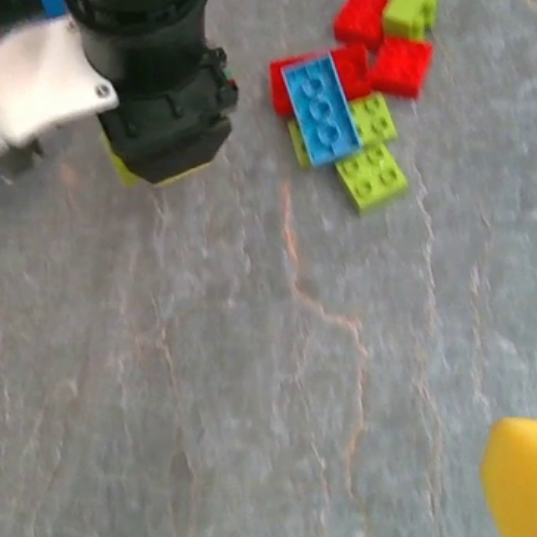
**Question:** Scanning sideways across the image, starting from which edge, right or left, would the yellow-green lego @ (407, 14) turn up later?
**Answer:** left

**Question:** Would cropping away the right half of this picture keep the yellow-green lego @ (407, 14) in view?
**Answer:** no

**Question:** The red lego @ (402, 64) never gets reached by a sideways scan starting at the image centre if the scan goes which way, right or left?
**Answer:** left

